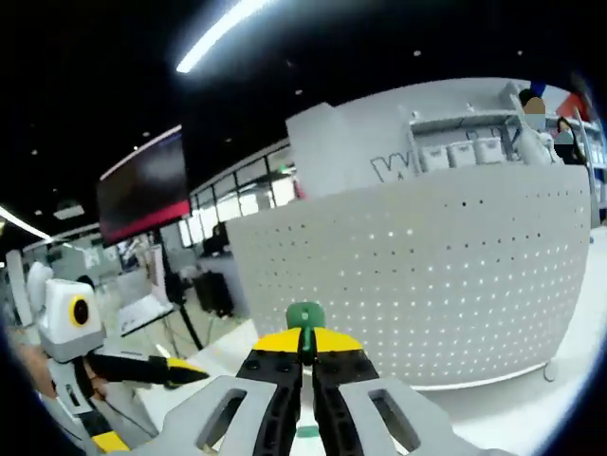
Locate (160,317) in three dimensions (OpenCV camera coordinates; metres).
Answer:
(-0.556, 0.315, 0.565)

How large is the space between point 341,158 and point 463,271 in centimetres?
268.7

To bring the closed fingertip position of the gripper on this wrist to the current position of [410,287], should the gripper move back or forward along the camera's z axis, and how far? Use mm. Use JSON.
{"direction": "forward", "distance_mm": 116}

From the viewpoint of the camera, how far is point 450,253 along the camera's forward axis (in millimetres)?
208

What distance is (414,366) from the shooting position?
255mm

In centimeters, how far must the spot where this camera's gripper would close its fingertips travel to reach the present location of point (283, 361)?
6.2

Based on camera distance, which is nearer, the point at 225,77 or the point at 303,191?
the point at 225,77

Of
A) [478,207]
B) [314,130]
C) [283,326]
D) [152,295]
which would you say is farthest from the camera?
[314,130]

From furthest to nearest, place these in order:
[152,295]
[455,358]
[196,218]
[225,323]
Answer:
1. [196,218]
2. [225,323]
3. [152,295]
4. [455,358]

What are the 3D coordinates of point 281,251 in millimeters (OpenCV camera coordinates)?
(-45, 28, 342)

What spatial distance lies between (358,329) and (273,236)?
0.701 ft

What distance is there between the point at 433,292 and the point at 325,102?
310.5 centimetres

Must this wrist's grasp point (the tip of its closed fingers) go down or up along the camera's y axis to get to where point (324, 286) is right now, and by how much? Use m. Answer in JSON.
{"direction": "down", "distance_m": 0.027}

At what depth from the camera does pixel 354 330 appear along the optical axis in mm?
302

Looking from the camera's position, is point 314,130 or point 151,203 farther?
point 314,130

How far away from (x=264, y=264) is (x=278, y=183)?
3.77 meters

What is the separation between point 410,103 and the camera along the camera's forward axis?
2.02 meters

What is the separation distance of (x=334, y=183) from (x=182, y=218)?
239.8cm

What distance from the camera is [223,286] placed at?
245.7cm

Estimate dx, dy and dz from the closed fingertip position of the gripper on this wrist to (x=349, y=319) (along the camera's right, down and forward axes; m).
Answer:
(0.057, 0.083, 0.174)

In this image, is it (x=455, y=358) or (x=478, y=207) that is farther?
(x=455, y=358)

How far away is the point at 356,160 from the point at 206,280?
2.58 m

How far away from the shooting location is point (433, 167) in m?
1.65

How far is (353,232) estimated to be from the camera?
0.27 meters

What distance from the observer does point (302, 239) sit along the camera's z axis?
0.32 meters

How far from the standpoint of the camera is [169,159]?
546 mm

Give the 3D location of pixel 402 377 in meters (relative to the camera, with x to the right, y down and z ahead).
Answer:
(0.176, 0.263, 0.270)
